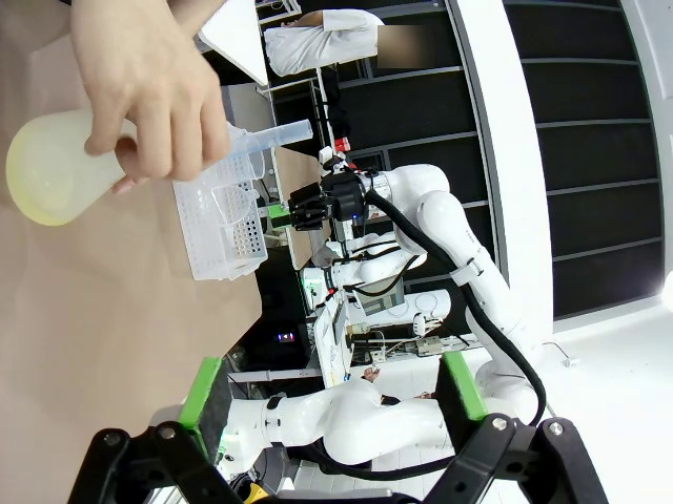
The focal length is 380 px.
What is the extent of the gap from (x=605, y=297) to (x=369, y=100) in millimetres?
4112

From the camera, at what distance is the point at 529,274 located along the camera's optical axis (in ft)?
14.416

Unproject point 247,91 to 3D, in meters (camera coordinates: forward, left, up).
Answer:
(3.918, 0.984, 1.901)

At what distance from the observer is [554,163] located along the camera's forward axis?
3.972 m

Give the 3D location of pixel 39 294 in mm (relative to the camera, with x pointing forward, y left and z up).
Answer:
(298, 296, -34)

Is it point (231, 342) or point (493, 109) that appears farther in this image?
point (493, 109)

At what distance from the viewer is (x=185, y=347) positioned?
1.843 feet

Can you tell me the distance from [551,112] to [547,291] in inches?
88.83

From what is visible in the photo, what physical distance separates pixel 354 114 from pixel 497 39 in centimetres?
207.2

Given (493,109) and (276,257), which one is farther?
(493,109)

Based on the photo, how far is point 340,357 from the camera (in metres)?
2.308

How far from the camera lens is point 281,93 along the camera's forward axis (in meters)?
4.686

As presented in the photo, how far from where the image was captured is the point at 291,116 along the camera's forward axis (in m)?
4.747

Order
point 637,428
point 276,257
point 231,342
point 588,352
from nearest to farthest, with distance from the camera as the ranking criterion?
point 231,342, point 276,257, point 637,428, point 588,352

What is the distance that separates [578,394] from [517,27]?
4212 mm

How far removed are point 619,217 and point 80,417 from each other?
541.6 cm

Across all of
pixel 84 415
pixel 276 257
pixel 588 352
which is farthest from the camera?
pixel 588 352

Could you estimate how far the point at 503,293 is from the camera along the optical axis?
598 millimetres

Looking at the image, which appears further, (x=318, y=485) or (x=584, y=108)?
(x=584, y=108)

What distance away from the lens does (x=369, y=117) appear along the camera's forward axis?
453.9 cm

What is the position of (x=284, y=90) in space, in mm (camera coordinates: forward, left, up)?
(4662, 669, 2248)

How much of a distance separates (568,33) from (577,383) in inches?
163.47

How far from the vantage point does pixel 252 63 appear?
3.793 ft
